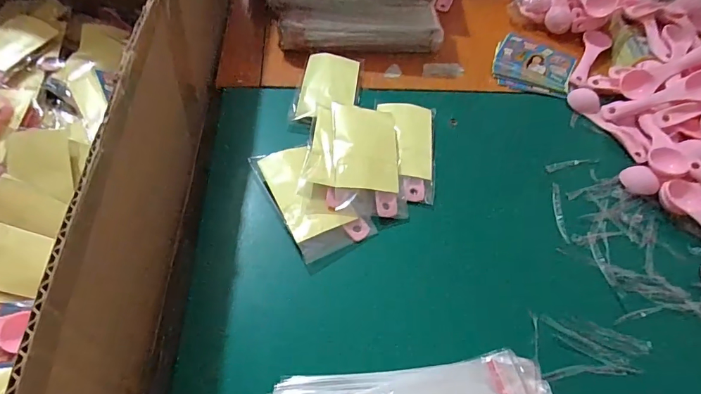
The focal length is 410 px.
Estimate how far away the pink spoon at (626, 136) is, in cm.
46.2
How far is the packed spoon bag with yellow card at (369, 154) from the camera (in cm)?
38.6
